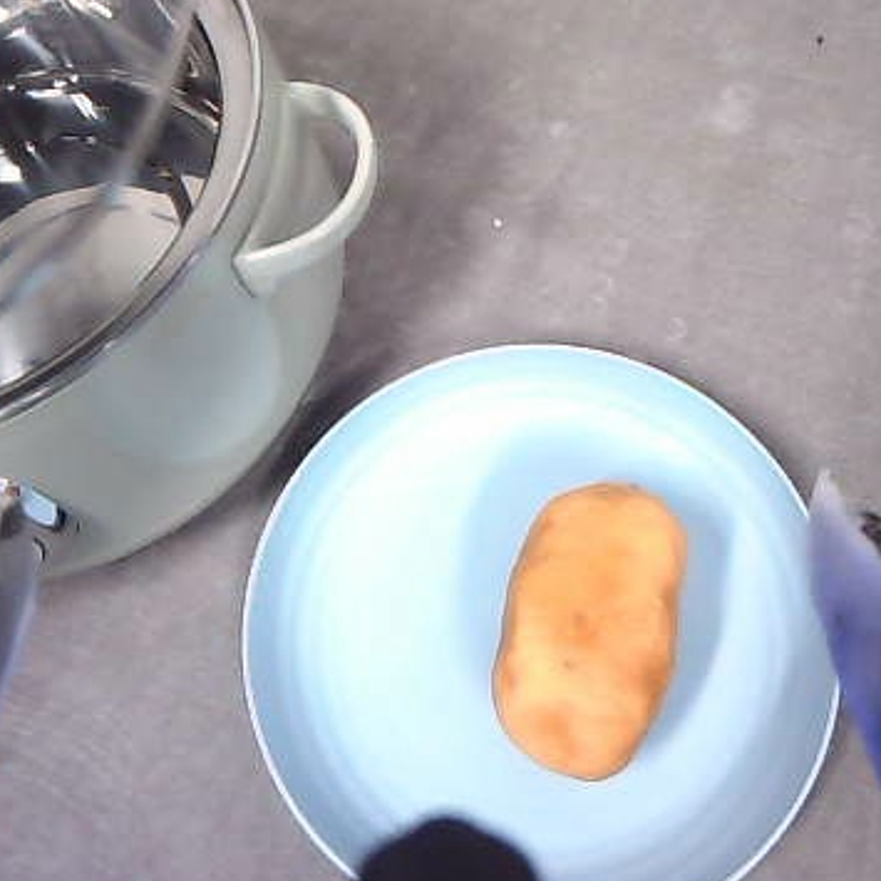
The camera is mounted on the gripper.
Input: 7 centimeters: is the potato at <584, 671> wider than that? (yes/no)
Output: No.
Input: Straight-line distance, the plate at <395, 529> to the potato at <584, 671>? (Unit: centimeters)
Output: approx 10.2 centimeters
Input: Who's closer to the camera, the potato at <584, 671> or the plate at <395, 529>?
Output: The potato, I think.
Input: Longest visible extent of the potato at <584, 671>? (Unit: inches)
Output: 3.6 inches.
